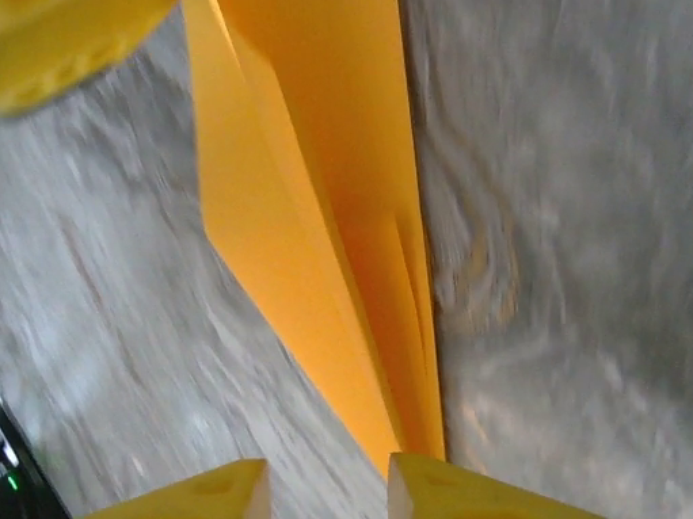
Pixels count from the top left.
Along the viewing direction, how far away is point column 529, row 266 in centimeters? Digits only. -> 11.9
Which is closest to the camera between point column 292, row 492 and point column 160, row 298? -> point column 292, row 492
I'd like the distance from the camera to point column 533, row 496. (Unit: centimeters) Digits only. -> 7.3
